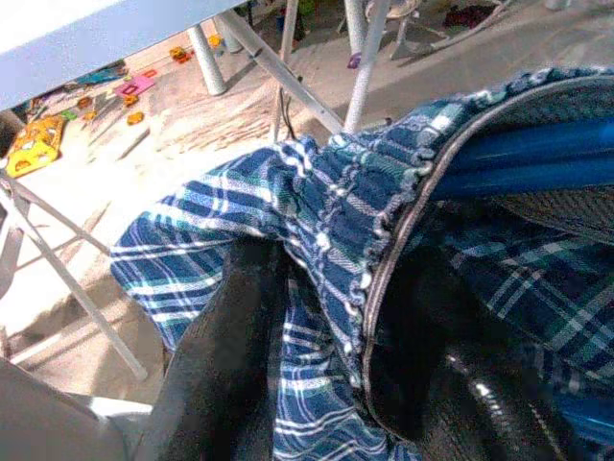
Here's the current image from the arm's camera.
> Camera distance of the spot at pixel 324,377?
9.4 centimeters.
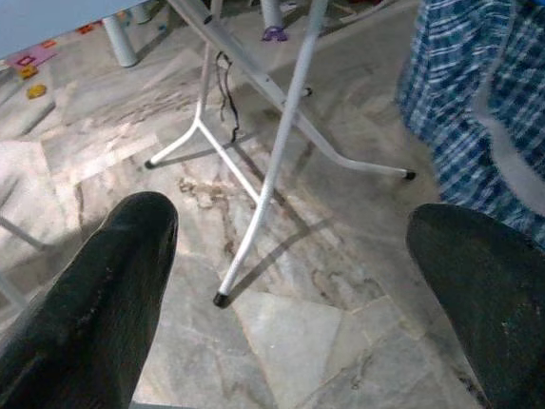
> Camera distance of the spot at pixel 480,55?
34.3 centimeters.
